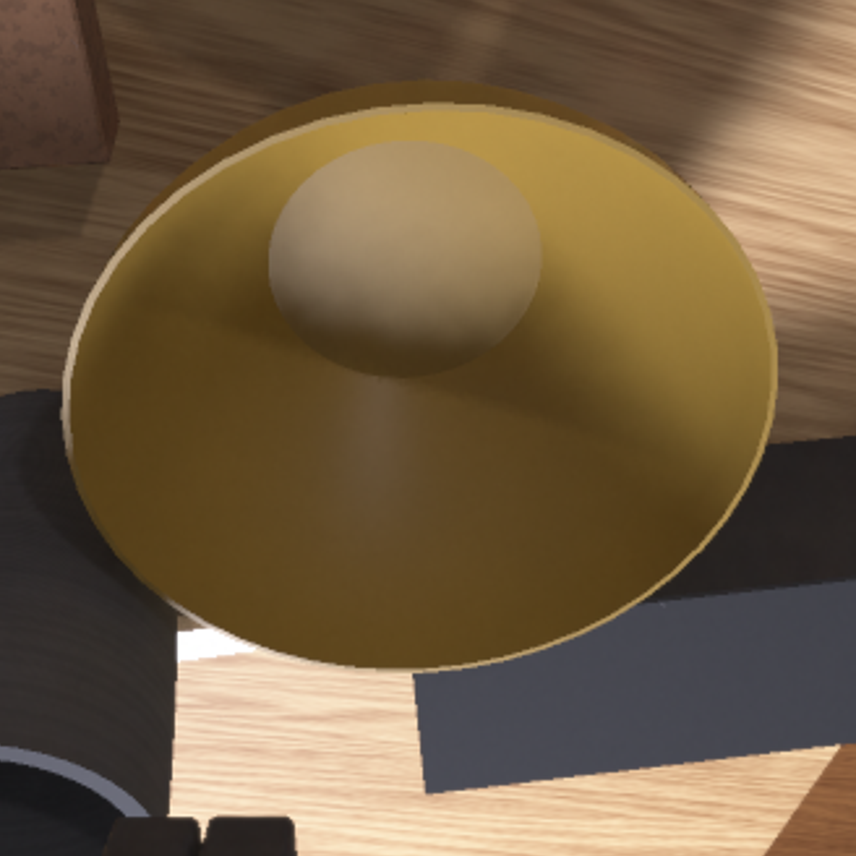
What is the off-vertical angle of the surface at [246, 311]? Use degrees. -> 43 degrees
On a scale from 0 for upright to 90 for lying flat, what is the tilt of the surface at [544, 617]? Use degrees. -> 9 degrees
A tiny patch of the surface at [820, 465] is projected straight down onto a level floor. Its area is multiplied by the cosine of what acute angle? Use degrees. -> 90 degrees
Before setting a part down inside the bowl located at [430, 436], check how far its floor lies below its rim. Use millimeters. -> 64 mm
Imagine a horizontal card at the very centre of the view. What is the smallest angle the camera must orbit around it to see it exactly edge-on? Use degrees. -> 51 degrees
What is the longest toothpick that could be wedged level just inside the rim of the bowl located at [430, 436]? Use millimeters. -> 136 mm
